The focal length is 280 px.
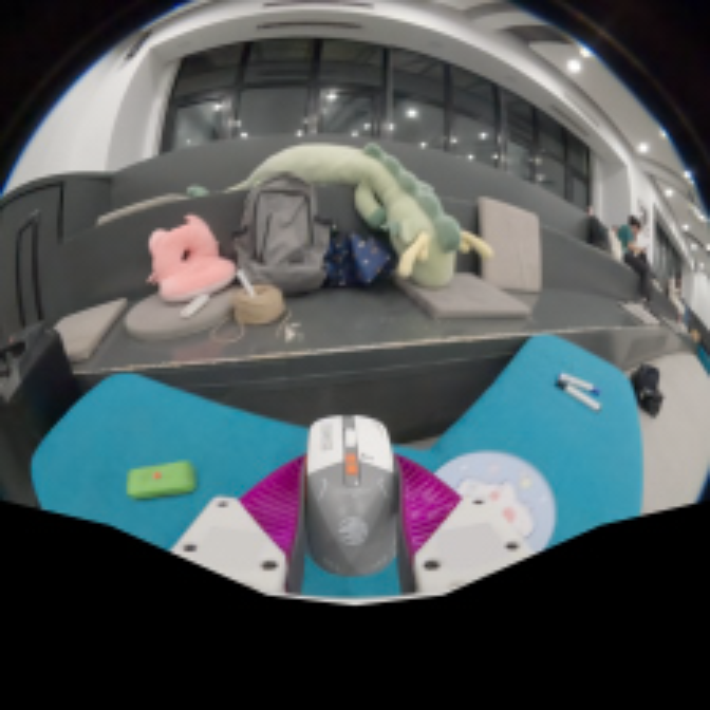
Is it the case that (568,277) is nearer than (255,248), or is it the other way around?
(255,248)

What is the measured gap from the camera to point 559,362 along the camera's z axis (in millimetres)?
625

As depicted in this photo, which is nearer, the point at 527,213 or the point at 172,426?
the point at 172,426

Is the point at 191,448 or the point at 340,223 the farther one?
the point at 340,223

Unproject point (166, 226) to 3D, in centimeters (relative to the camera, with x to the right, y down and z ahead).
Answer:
(-75.5, -50.8, 82.2)

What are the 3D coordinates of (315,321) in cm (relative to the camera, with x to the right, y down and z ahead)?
(-11.2, -9.0, 77.1)

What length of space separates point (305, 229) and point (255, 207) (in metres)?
0.20

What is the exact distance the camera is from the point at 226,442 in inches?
14.58

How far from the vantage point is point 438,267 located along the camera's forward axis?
0.91m

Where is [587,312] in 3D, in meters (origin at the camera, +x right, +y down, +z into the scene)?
(1.345, -0.241, 1.156)

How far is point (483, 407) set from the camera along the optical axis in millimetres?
477

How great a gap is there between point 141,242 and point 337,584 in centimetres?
126.3

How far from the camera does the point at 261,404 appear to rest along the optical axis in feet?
2.12

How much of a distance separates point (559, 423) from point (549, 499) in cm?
20.4

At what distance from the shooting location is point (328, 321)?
2.541 feet

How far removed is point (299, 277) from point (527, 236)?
1246 millimetres

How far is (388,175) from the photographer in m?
0.88

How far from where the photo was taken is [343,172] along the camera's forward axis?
2.979ft

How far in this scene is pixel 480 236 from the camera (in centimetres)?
116.8

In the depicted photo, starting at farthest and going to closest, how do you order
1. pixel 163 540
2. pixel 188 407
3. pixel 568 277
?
pixel 568 277 > pixel 188 407 > pixel 163 540

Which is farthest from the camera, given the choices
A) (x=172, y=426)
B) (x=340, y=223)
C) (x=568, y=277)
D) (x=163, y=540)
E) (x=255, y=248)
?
(x=568, y=277)

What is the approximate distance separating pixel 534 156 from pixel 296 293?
3869 mm

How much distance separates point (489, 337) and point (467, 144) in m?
2.96
